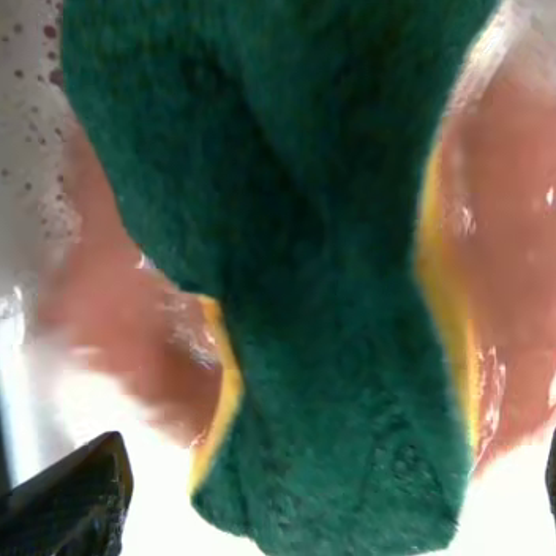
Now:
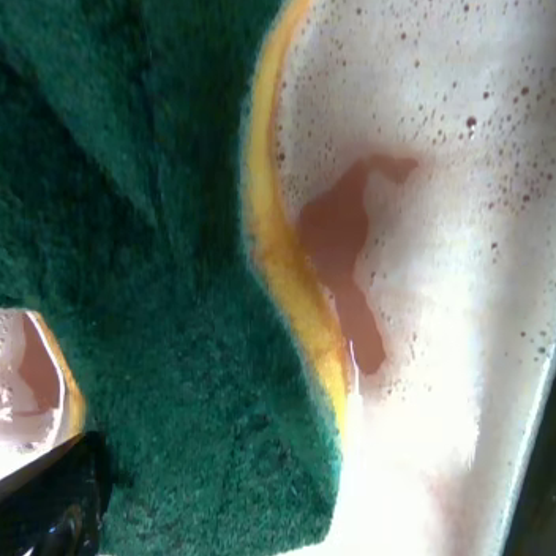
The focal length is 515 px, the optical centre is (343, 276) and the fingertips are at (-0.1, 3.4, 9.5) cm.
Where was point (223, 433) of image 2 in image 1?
[365, 431]
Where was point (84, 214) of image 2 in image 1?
[268, 206]
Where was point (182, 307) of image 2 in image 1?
[341, 304]
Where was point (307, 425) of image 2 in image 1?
[443, 437]
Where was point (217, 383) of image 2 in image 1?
[364, 381]
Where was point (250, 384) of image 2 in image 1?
[393, 386]
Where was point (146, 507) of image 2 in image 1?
[293, 498]
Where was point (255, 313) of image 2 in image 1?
[409, 321]
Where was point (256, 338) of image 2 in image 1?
[407, 345]
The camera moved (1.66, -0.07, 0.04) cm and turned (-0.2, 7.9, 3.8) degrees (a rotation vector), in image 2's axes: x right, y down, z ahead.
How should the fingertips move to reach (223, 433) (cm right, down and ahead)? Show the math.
Match in image 1: (365, 431)
Lens distortion: small
Without the rotation = (365, 431) rotated by (0.2, -7.9, -3.8) degrees = (304, 430)
Parallax in x = 304 - 223 = 81 px
Pixels from centre = 304 - 343 = -39 px
Depth = (focal length × move right - pixels from centre × move ahead) / parallax = (515 × 1.66 - (-39) × 0.04) / 81 = (854.9 - (-1.56)) / 81 = 856.46 / 81 = 10.6 cm
Right of the camera = (x - centre x) × depth / focal length = (223 - 343) × 10.6 / 515 = -2.5 cm
Down from the camera = (y - centre y) × depth / focal length = (433 - 276) × 10.6 / 515 = 3.2 cm
Offset = (right, down, depth) - fingertips = (-2.5, 3.2, 10.6) - (-0.1, 3.4, 9.5) = (-2.4, -0.2, 1.1) cm
Between the fingers? maybe
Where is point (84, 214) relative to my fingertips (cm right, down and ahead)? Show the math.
Match in image 1: (268, 206)
Lens distortion: small
Without the rotation = (268, 206) rotated by (0.2, -7.9, -3.8) degrees = (189, 210)
Parallax in x = 189 - 84 = 105 px
Pixels from centre = 189 - 343 = -154 px
Depth = (focal length × move right - pixels from centre × move ahead) / parallax = (515 × 1.66 - (-154) × 0.04) / 105 = (854.9 - (-6.16)) / 105 = 861.06 / 105 = 8.2 cm
Right of the camera = (x - centre x) × depth / focal length = (84 - 343) × 8.2 / 515 = -4.1 cm
Down from the camera = (y - centre y) × depth / focal length = (214 - 276) × 8.2 / 515 = -1.0 cm
Offset = (right, down, depth) - fingertips = (-4.1, -1.0, 8.2) - (-0.1, 3.4, 9.5) = (-4.0, -4.4, -1.3) cm
Between the fingers? no
